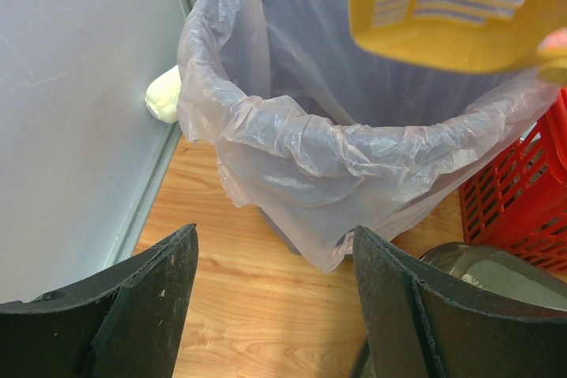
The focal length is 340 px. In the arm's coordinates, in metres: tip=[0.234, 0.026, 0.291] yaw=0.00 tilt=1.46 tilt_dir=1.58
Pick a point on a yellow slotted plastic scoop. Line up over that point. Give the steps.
Yellow slotted plastic scoop: at (460, 35)
Spot straight below the gripper: (293, 342)
Gap right in the image ≈ 0.118 m
Gap up in the image ≈ 0.137 m
Image right, in the arm's axes = (cos(yaw), sin(yaw)) = (cos(0.00), sin(0.00)) = (1.000, 0.000)
Image up, in the arm's axes = (-sin(yaw), cos(yaw)) = (0.000, 1.000)
Move = gap right * image right + gap up * image up = 0.118 * (1.000, 0.000) + 0.137 * (0.000, 1.000) = (0.118, 0.137) m
Goal = tip + move = (0.234, 0.026) + (0.118, 0.137) = (0.352, 0.163) m
Length of the move = sqrt(0.118^2 + 0.137^2) = 0.181 m
Lined up before the move (within 0.02 m)? 0.181 >= 0.02, so no
